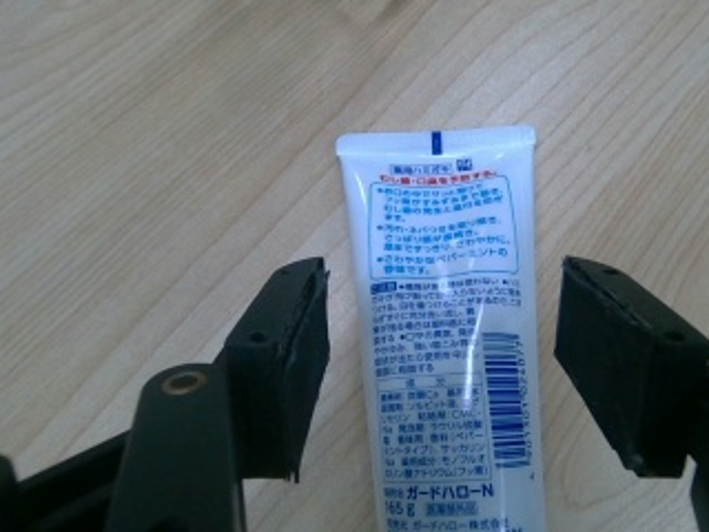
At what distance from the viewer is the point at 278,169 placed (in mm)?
159

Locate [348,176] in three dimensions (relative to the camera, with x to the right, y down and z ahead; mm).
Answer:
(-1, -27, 146)

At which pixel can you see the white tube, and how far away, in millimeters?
[446, 322], 121 millimeters

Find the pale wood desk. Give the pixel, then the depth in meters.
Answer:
(91, 134), 0.168 meters

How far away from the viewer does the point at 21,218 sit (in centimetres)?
16.6

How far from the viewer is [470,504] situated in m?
0.11

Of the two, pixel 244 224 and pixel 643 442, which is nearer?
pixel 643 442

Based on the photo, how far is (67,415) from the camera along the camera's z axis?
153mm

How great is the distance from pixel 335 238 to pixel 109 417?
0.09 m

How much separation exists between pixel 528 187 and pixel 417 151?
35 mm

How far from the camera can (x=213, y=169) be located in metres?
0.16

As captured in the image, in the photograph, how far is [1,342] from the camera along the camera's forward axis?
159 millimetres

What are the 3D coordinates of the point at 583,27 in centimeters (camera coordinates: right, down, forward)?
(7.8, -8.1, 15.6)

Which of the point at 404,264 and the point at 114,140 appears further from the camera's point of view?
the point at 114,140

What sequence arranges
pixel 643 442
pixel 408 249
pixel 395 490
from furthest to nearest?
pixel 408 249 → pixel 395 490 → pixel 643 442

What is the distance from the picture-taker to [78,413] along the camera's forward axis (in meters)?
0.15

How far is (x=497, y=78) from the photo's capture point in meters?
0.16

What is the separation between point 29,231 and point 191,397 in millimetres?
134

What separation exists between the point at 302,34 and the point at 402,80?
0.04 meters
